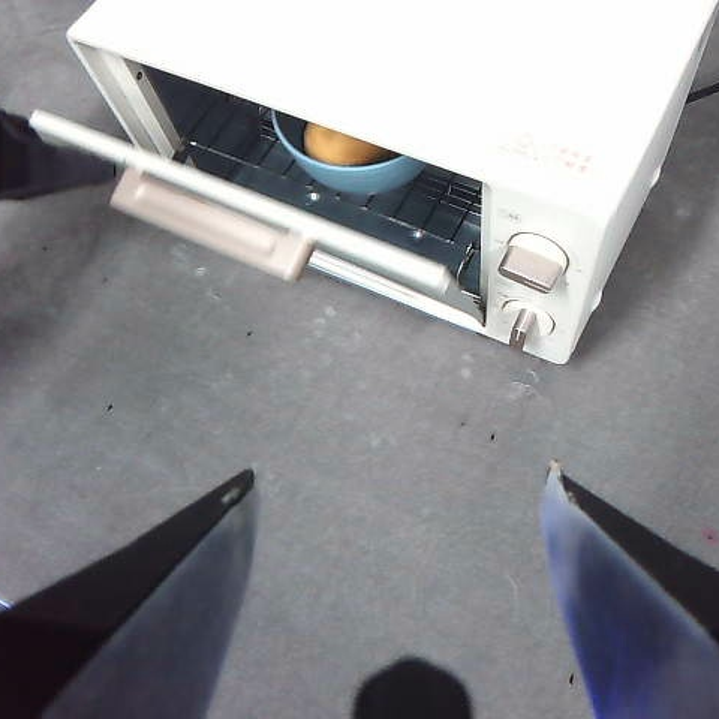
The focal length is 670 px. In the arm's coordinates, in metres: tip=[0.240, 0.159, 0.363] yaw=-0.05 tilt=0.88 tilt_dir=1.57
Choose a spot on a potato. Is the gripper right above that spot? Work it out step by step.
Potato: pixel (343, 146)
Going straight down, the gripper lands at: (422, 661)
Error right in the image ≈ -0.043 m
Error up in the image ≈ 0.263 m
Image right, in the arm's axes = (cos(yaw), sin(yaw)) = (cos(-0.05), sin(-0.05)) = (0.999, -0.050)
Image up, in the arm's axes = (-sin(yaw), cos(yaw)) = (0.050, 0.999)
Move = error right * image right + error up * image up = -0.043 * (0.999, -0.050) + 0.263 * (0.050, 0.999) = (-0.030, 0.265) m
Target = tip + move = (0.240, 0.159) + (-0.030, 0.265) = (0.210, 0.424) m
Length of the move = sqrt((-0.030)^2 + 0.265^2) = 0.267 m
Lined up (within 0.02 m)? 0.267 >= 0.02, so no
